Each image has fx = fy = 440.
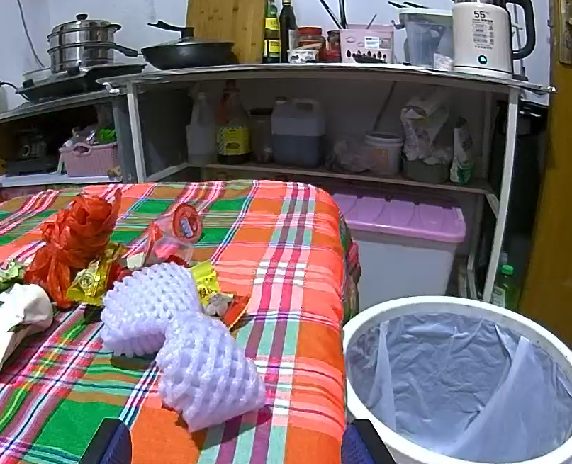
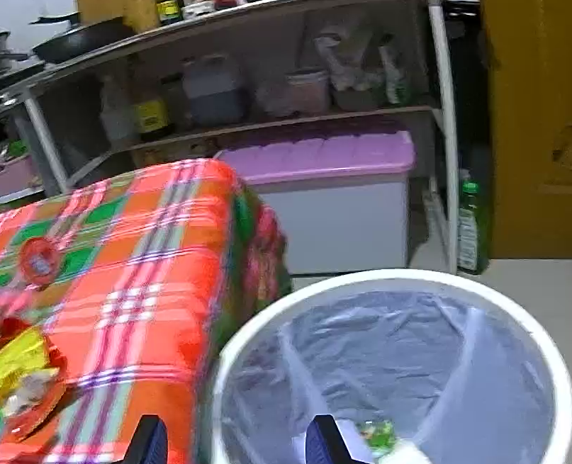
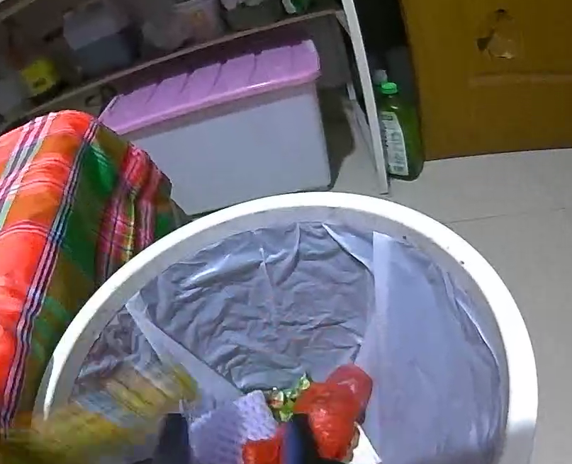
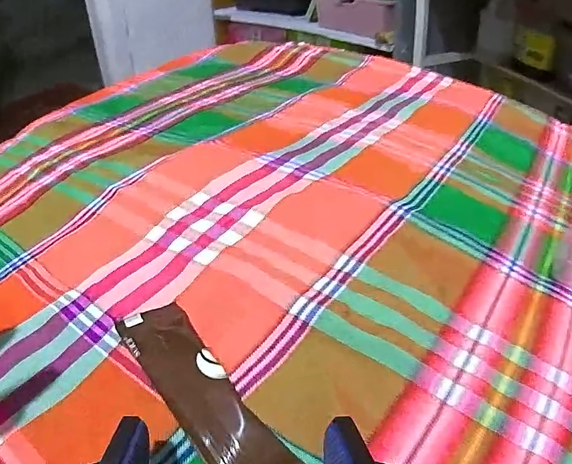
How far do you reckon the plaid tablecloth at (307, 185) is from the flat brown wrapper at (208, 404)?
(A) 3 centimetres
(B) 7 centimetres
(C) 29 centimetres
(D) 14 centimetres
(D)
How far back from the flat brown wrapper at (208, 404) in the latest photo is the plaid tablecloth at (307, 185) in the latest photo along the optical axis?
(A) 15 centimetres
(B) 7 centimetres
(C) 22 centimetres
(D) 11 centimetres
(D)
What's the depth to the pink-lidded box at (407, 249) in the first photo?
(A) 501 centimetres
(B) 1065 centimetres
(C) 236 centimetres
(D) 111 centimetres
(D)
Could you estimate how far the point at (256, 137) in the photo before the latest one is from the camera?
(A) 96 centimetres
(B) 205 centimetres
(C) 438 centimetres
(A)
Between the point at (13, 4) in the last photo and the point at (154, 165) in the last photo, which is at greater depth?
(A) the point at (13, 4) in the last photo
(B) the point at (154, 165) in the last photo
(A)
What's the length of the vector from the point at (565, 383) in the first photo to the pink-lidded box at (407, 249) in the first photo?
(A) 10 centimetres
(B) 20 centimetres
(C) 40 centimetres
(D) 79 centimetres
(D)
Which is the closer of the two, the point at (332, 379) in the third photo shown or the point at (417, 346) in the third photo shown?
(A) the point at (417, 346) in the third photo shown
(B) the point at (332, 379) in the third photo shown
(A)
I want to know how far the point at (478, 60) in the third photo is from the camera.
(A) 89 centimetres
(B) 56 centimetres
(A)
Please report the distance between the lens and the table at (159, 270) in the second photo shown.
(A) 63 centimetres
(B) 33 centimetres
(B)
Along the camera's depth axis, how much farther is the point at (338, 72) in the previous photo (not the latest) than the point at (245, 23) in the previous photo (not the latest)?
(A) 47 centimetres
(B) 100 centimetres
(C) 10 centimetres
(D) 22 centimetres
(D)
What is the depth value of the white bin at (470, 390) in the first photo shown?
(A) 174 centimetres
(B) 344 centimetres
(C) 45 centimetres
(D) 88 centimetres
(C)
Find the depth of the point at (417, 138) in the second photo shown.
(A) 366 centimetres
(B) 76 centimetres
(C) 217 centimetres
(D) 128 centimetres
(D)
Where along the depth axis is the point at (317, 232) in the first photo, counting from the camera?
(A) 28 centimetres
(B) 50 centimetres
(B)
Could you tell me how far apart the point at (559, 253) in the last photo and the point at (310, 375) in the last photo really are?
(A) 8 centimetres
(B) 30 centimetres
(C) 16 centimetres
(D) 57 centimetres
(C)
